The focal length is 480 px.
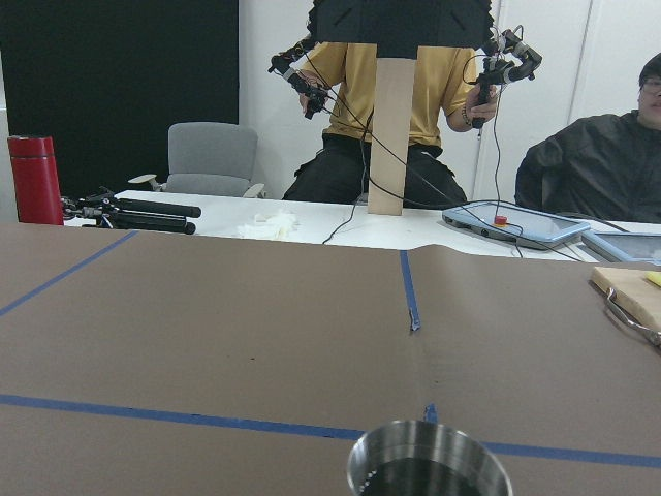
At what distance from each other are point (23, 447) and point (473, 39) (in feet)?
3.868

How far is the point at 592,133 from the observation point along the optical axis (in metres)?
1.693

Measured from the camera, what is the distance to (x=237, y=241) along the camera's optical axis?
70.5 centimetres

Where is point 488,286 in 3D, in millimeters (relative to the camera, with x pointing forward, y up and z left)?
(583, -44, -190)

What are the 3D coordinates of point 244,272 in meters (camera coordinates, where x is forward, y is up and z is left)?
(0.593, -0.027, 0.107)

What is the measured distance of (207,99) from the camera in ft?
7.732

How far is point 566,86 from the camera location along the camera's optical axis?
2.372m

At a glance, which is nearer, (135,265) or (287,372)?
(287,372)

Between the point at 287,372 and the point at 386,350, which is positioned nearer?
the point at 287,372

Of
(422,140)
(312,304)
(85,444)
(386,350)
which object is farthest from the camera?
(422,140)

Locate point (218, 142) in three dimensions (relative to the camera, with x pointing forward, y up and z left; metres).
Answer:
(2.278, 0.515, 0.534)

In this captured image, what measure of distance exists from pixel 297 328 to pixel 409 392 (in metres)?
0.134

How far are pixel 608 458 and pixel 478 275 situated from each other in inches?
12.70

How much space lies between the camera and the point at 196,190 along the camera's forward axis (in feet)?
7.427

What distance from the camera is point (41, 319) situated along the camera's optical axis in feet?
1.503

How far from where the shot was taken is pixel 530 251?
104.6 centimetres

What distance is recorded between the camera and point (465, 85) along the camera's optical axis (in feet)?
5.321

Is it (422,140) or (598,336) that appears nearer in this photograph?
(598,336)

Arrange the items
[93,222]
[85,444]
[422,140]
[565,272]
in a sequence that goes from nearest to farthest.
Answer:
[85,444] → [565,272] → [93,222] → [422,140]

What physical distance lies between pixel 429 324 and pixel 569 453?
0.608 ft

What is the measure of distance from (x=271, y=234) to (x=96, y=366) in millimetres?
668

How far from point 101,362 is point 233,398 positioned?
12.3cm

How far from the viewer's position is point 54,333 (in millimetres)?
436
